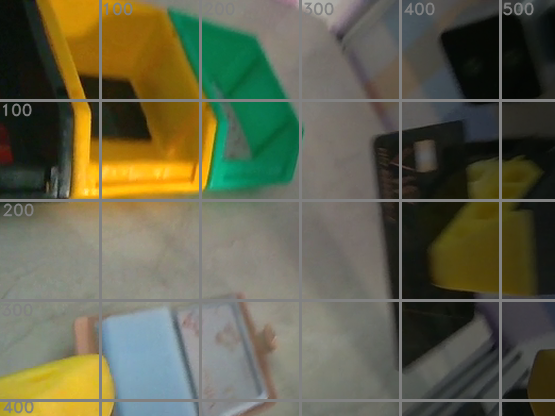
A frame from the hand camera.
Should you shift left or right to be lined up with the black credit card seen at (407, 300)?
right
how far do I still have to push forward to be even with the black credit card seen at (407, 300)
roughly 5.3 centimetres
